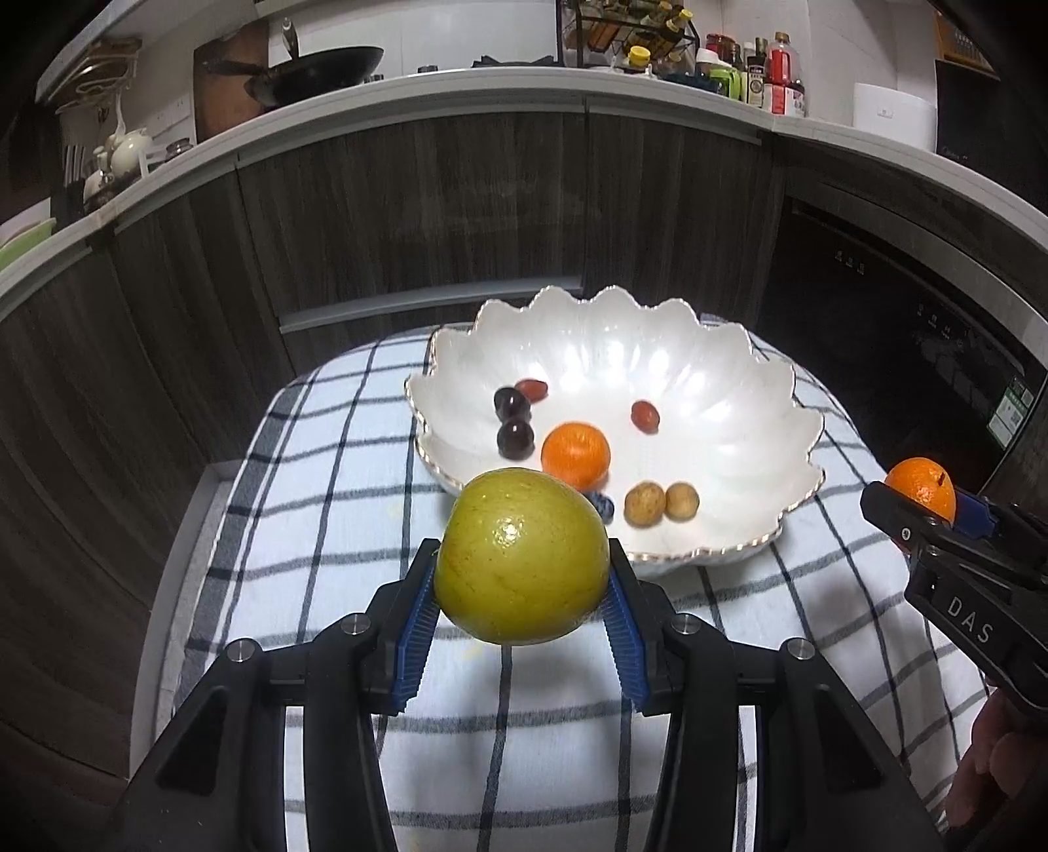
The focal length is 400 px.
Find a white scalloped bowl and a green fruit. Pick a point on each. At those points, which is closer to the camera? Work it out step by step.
White scalloped bowl: at (737, 436), depth: about 28.3 cm
Green fruit: at (522, 560), depth: about 8.4 cm
Compare the depths: 8.4 < 28.3
Closer: green fruit
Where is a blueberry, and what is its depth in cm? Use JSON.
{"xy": [511, 404], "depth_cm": 30.1}
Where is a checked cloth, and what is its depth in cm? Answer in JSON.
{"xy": [515, 750], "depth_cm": 15.2}
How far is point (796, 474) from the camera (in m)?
0.206
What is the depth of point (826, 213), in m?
0.446
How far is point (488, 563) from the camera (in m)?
0.084
